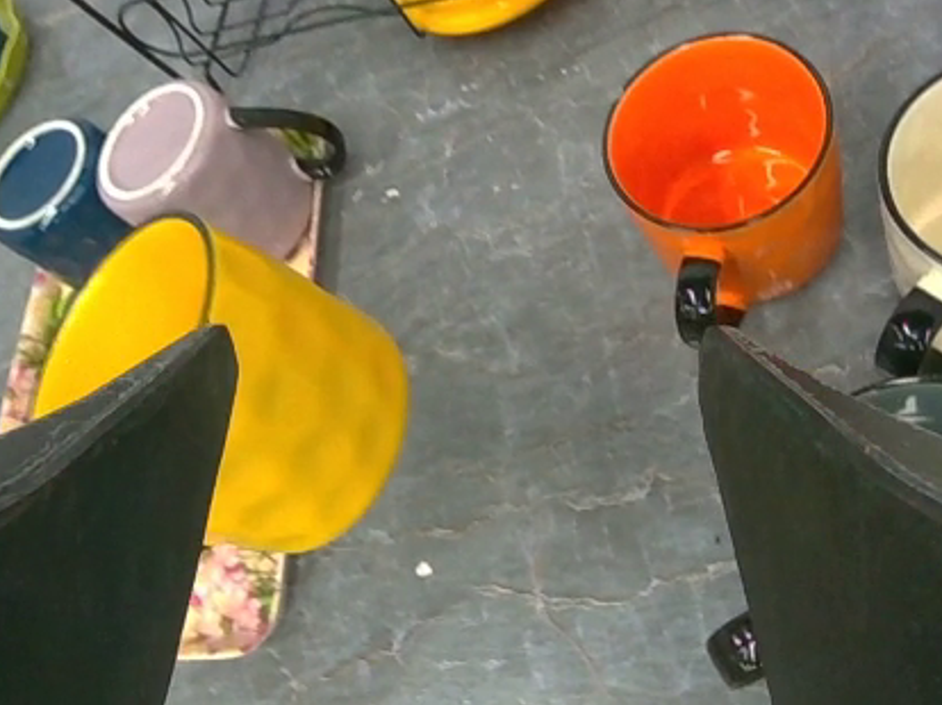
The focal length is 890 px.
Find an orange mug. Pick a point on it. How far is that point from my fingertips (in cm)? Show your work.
Where the fingertips would meet: pixel (464, 348), depth ≈ 14.9 cm
Orange mug: pixel (720, 153), depth ≈ 40.9 cm
Ahead = object depth - fingertip depth = 40.9 - 14.9 = 26.0 cm
Right of the fingertips ≈ 11.4 cm
Down from the fingertips ≈ -5.3 cm
Straight-line distance = sqrt(ahead^2 + right^2 + down^2) = sqrt(26.0^2 + 11.4^2 + (-5.3)^2) = 28.9 cm
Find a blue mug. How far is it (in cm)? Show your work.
Location: (48, 212)
Opposite edges: (14, 251), (99, 156)
Apparent span = sqrt((99 - 14)^2 + (251 - 156)^2) = 127 px
Physical span ≈ 7.0 cm
Depth = focal length * physical span / apparent span = 890 * 7.0 / 127 = 49.1 cm
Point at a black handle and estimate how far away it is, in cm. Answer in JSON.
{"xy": [315, 142], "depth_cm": 50.6}
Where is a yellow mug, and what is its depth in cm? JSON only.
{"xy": [315, 428], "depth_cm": 25.3}
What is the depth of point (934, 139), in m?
0.326
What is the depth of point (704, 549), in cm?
35.4
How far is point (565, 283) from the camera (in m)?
0.433
